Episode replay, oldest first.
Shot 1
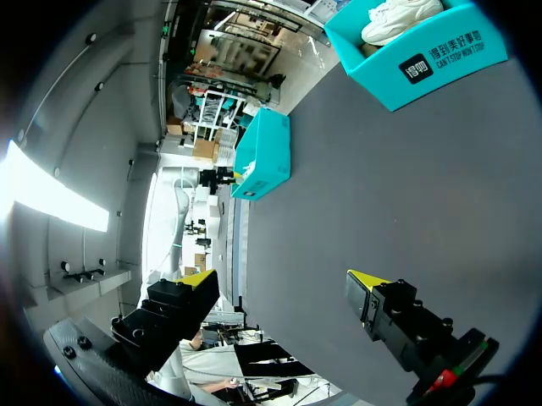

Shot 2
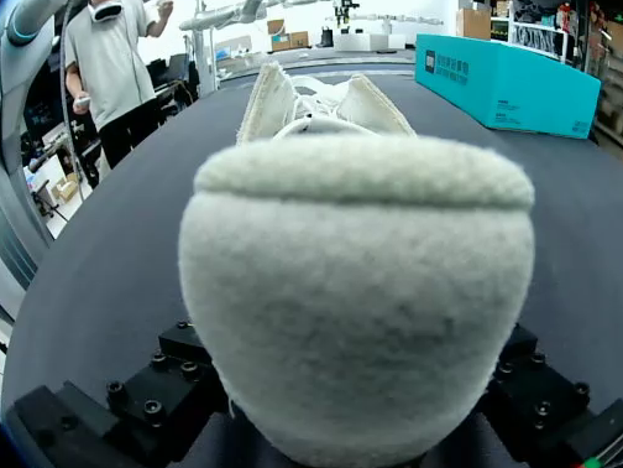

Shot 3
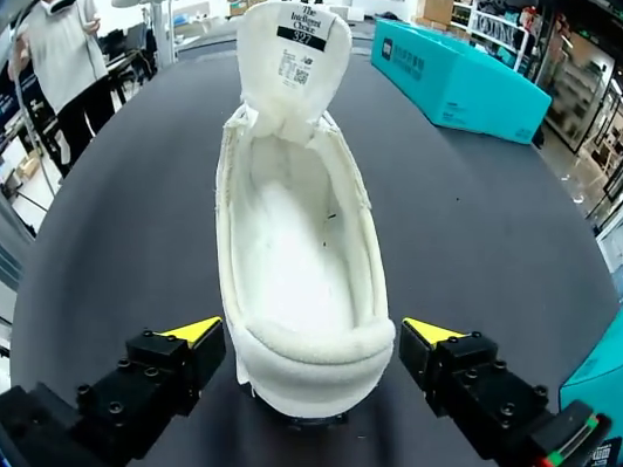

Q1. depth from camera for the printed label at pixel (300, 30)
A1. Close to 4.3 inches.

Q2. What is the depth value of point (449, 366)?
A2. About 2.5 inches from the camera.

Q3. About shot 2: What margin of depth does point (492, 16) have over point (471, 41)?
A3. Point (492, 16) sits 85.9 inches further back.

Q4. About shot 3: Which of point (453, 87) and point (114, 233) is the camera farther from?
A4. It's point (453, 87).

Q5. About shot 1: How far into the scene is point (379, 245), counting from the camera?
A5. Point (379, 245) sits about 11.8 inches away.

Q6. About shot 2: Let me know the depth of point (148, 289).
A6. 6.6 inches from the camera.

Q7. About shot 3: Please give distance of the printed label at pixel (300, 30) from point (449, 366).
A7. roughly 7.0 inches

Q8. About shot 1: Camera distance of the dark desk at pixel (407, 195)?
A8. About 10.2 inches from the camera.

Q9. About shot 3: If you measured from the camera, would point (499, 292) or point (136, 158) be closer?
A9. Point (499, 292) is the nearer one.

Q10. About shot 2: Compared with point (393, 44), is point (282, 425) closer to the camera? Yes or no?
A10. Yes.

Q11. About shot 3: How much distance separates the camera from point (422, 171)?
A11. It's about 10.7 inches away.

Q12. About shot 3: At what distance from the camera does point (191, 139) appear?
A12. It's roughly 11.9 inches from the lens.

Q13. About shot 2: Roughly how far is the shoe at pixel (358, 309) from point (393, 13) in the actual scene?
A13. They're about 175.4 inches apart.

